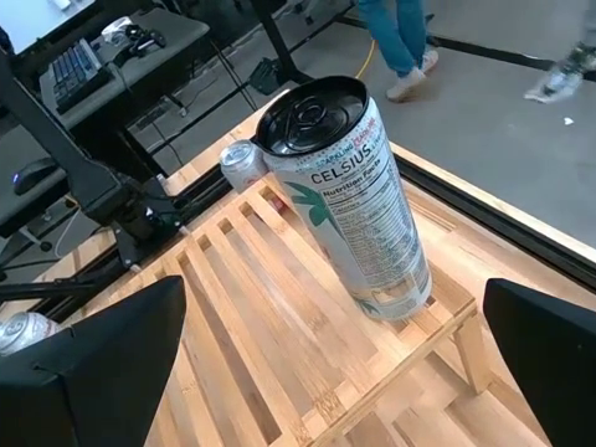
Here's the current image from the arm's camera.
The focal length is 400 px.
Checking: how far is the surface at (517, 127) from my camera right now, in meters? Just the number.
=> 1.710
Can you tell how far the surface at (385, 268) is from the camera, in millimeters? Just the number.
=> 229
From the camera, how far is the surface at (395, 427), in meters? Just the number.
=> 0.386
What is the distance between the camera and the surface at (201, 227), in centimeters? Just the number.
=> 43.1
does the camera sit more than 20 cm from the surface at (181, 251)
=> yes
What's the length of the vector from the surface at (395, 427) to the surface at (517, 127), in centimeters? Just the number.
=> 169.2
